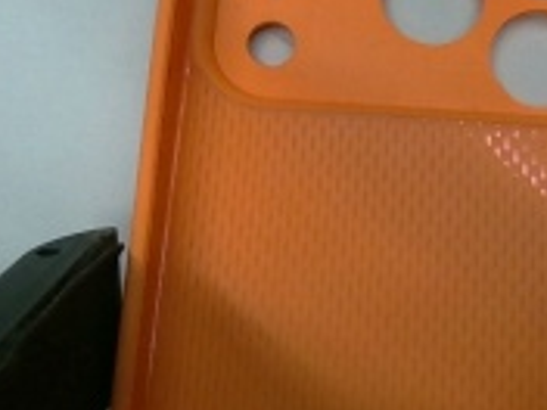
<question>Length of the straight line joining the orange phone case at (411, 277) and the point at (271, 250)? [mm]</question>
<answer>19 mm</answer>
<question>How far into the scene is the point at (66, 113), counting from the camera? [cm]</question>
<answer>11.1 cm</answer>
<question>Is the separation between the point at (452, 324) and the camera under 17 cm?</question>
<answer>yes</answer>
